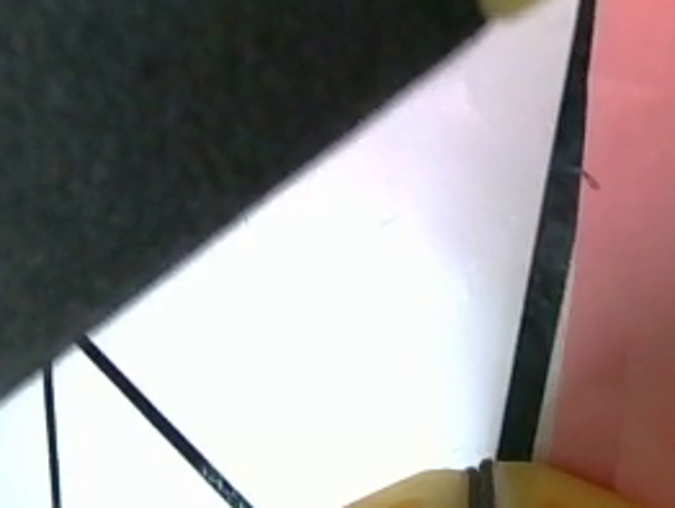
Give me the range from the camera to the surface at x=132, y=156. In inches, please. I'd estimate 1.4 in.
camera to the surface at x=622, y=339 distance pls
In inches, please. Maybe 3.2 in.
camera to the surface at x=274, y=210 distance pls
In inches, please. It's roughly 4.6 in from the lens.
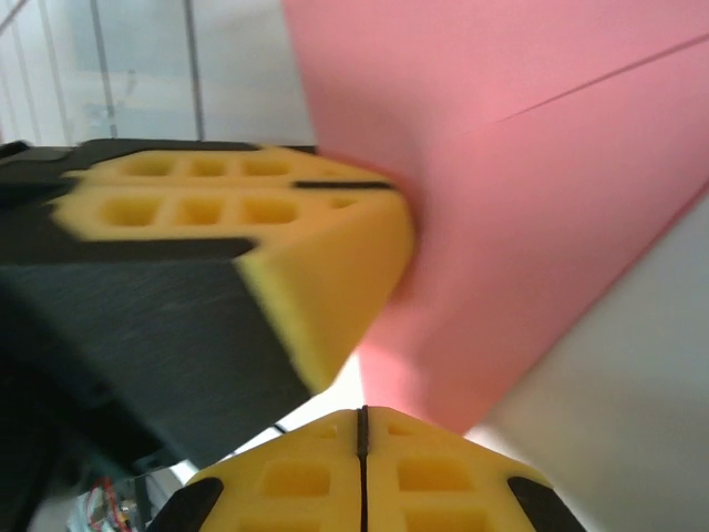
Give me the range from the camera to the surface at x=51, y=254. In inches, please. I'd estimate 2.5 in.
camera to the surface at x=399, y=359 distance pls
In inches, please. Maybe 4.4 in.
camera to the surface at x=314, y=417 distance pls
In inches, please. It's roughly 5.8 in from the lens.
